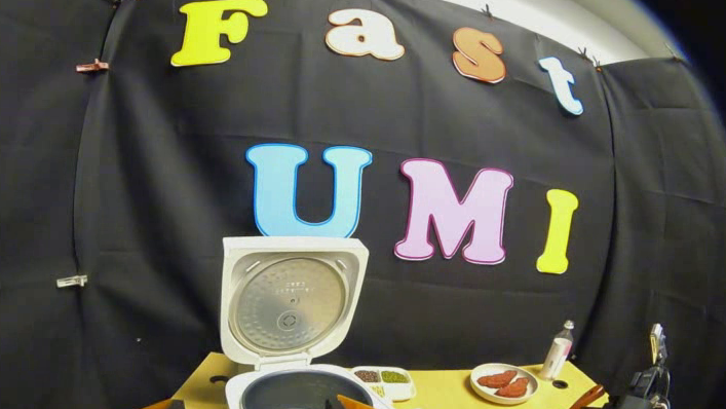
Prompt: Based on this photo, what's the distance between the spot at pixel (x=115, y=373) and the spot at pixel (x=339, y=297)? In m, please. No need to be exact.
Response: 0.78 m

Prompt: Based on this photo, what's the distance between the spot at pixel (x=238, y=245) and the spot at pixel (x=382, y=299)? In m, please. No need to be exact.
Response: 0.54 m

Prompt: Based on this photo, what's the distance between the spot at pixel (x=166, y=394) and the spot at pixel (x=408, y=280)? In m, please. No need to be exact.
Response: 0.86 m

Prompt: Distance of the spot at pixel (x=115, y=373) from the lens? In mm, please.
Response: 638 mm

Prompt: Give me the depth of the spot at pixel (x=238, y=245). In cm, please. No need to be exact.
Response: 42 cm

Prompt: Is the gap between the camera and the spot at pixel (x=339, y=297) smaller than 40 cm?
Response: No

